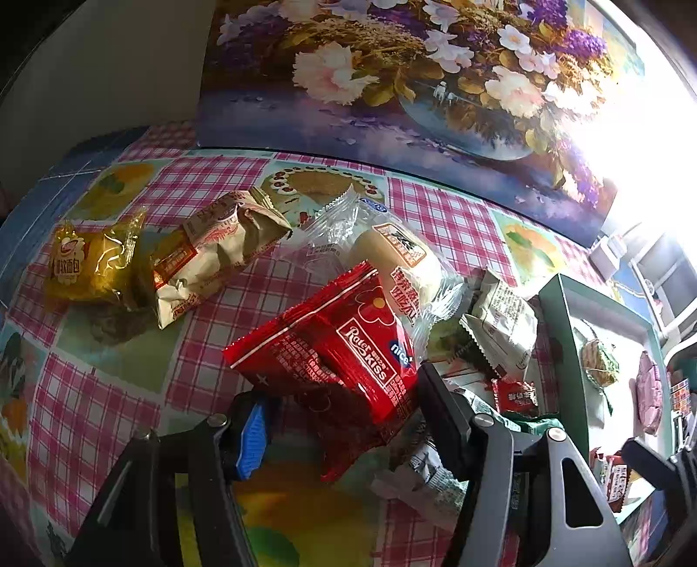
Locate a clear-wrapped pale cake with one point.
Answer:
[401,257]

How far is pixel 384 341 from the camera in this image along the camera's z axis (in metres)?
0.10

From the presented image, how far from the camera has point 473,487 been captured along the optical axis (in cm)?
5.0

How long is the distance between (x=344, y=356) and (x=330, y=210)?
97mm

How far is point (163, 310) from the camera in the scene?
0.384 feet

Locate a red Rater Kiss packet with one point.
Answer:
(340, 353)

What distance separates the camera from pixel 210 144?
248mm

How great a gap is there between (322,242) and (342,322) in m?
0.06

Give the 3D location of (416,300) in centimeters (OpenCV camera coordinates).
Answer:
(3.4, 0.0, 13.0)

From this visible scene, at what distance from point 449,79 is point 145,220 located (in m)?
0.32

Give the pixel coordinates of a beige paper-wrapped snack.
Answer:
[218,249]

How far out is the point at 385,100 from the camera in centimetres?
21.8

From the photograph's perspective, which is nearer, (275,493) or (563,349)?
(275,493)

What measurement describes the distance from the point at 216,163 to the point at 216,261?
0.17 meters

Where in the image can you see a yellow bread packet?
(92,266)

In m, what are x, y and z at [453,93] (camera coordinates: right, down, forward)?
(0.111, -0.215, 0.203)

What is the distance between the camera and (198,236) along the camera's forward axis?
0.13 metres

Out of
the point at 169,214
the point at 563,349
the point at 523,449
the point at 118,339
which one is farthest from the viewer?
the point at 169,214

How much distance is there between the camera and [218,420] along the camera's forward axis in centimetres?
7.4

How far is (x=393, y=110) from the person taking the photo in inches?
8.83

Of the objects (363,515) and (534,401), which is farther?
(534,401)
